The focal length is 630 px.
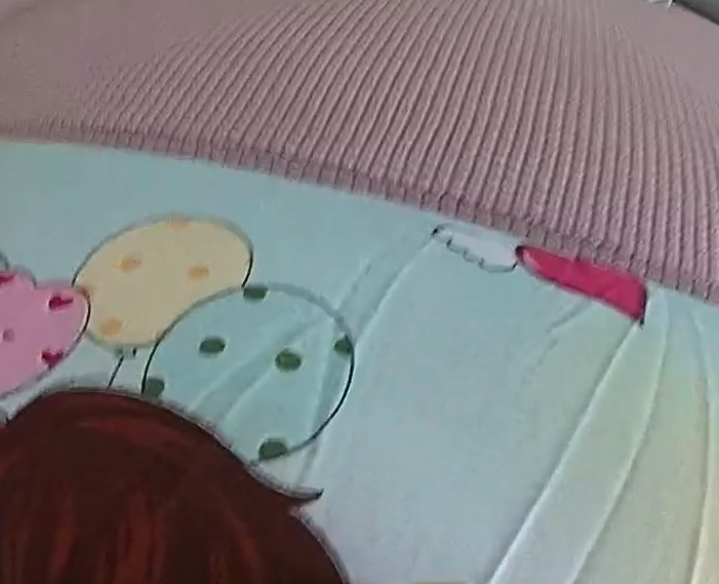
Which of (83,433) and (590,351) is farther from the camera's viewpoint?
(590,351)

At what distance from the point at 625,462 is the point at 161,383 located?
13.1 centimetres

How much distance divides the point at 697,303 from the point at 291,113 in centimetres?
19.9

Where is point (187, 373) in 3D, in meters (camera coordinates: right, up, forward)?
(-0.048, -0.021, 0.170)

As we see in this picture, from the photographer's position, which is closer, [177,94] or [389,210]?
[389,210]

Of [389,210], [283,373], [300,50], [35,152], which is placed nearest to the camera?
[283,373]

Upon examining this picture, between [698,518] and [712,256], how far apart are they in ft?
0.490

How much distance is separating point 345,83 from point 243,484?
0.755 feet

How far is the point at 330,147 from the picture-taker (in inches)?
10.94

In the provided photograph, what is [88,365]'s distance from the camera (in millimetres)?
168

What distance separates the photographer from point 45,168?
248 millimetres

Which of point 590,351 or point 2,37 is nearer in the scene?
point 590,351

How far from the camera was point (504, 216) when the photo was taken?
0.840 ft

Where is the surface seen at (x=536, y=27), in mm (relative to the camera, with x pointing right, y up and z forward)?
(114, 189, 398)

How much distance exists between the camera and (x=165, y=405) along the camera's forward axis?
161 millimetres

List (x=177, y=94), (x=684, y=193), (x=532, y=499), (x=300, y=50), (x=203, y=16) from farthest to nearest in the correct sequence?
(x=203, y=16)
(x=300, y=50)
(x=177, y=94)
(x=684, y=193)
(x=532, y=499)

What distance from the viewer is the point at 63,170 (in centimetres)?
24.7

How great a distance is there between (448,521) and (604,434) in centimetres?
5.6

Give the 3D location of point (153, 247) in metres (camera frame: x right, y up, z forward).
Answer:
(-0.069, 0.017, 0.207)

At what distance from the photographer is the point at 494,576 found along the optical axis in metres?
0.135

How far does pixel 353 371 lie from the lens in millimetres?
175

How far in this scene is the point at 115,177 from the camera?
0.243m
